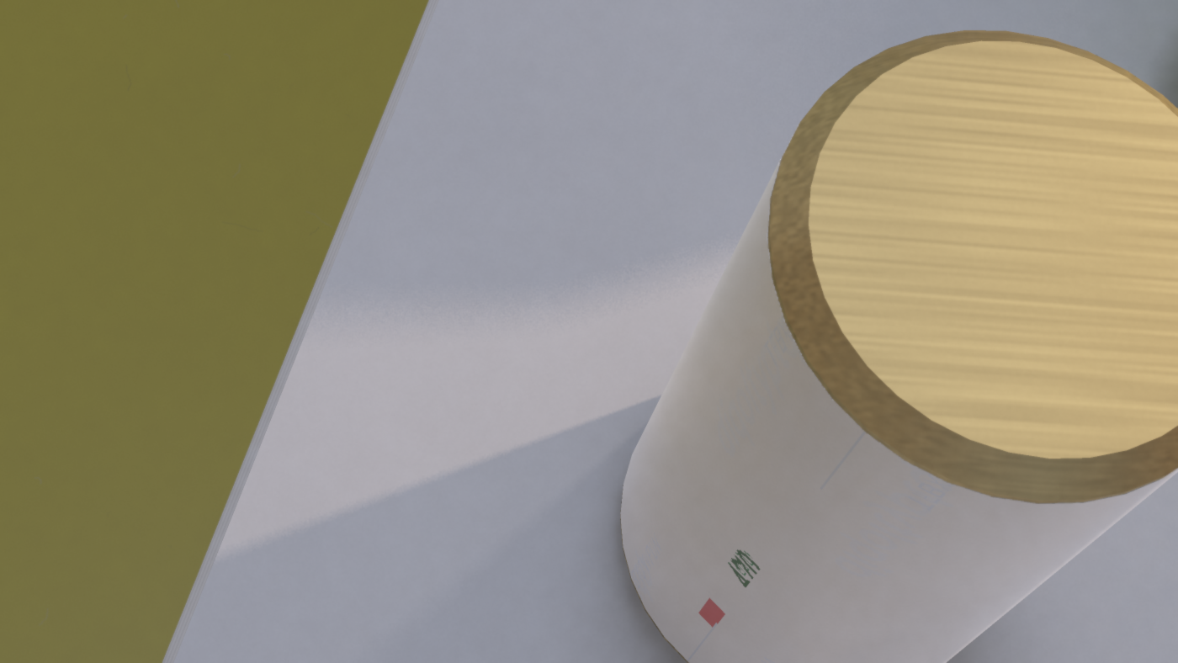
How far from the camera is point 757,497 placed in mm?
299

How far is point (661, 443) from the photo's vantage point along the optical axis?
336 millimetres

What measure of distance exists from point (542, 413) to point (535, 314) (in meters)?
0.019

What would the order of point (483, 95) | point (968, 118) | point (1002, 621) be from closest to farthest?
point (968, 118)
point (1002, 621)
point (483, 95)

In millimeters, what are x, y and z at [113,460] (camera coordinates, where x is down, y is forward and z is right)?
(65, 1082, -240)

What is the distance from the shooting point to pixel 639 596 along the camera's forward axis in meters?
0.367

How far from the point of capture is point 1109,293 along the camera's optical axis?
269 mm

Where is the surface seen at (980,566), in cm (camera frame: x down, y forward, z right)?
(3.1, 28.6, 5.2)

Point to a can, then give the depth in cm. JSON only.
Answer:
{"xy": [920, 362], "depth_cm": 26.1}

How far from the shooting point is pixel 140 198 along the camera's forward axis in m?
1.140

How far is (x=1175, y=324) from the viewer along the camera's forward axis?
268 mm

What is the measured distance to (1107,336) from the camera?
266 mm

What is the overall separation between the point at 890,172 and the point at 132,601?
2.761 feet

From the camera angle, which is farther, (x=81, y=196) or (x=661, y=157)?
(x=81, y=196)

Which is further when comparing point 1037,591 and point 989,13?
point 989,13

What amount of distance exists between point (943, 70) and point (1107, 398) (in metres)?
0.048

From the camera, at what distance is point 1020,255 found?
269 millimetres

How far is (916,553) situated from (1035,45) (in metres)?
0.068
